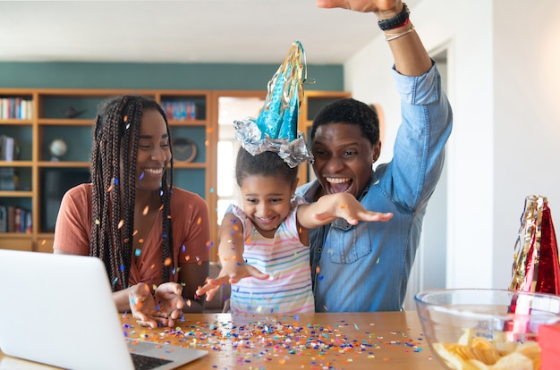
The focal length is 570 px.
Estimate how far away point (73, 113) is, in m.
7.36
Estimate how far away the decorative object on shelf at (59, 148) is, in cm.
738.3
